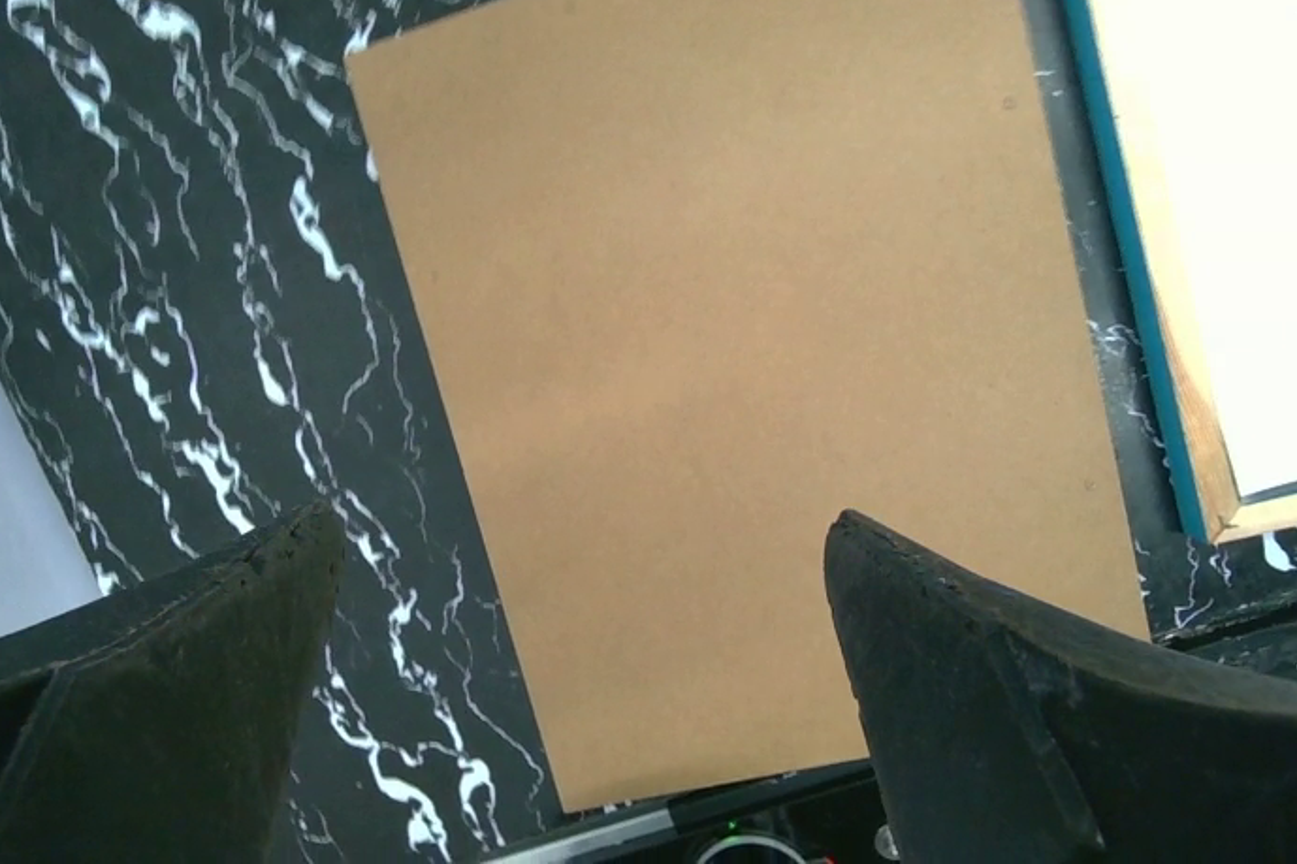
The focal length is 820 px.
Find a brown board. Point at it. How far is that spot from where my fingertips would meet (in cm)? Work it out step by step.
Where the fingertips would meet: at (580, 517), depth ~ 14.9 cm
Brown board: at (716, 168), depth ~ 38.1 cm
Forward = object depth - fingertip depth = 38.1 - 14.9 = 23.2 cm
Right of the fingertips ~ 6.0 cm
Down from the fingertips ~ -13.6 cm
Straight-line distance = sqrt(forward**2 + right**2 + down**2) = sqrt(23.2**2 + 6.0**2 + (-13.6)**2) = 27.6 cm
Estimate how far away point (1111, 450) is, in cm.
37.4
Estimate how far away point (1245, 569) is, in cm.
37.9
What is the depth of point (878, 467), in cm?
39.0
